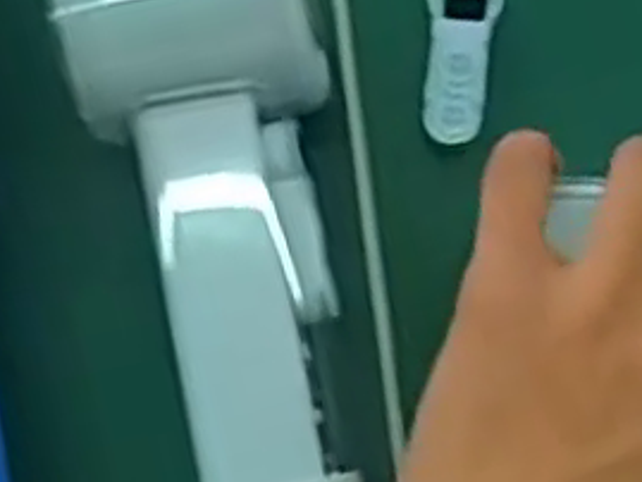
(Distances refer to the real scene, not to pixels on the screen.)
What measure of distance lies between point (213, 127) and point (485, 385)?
0.103 m

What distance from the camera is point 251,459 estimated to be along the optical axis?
324mm

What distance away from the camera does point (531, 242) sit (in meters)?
0.281

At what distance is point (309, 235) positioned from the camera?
33.5cm

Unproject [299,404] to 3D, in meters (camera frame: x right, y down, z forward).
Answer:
(-0.005, 0.039, 0.323)

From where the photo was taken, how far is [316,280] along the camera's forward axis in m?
0.333

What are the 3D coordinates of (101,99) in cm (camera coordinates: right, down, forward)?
(-5.1, -3.3, 33.3)

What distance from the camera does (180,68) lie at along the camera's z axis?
32.8 centimetres

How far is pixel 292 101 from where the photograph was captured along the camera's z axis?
0.335 meters

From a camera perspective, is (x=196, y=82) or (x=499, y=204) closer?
(x=499, y=204)

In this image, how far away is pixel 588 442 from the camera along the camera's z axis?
26.3cm

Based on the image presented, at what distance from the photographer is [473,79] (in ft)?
1.194

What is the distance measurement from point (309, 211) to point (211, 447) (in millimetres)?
62

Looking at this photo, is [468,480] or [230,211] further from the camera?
[230,211]

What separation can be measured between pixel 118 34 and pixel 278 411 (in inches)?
3.71

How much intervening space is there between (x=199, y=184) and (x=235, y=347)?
1.57 inches

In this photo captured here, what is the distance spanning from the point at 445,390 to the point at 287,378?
0.059 meters

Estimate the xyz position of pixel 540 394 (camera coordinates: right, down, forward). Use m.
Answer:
(0.043, 0.030, 0.267)

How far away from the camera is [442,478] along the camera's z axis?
0.266m

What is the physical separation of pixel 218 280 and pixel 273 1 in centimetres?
6.7
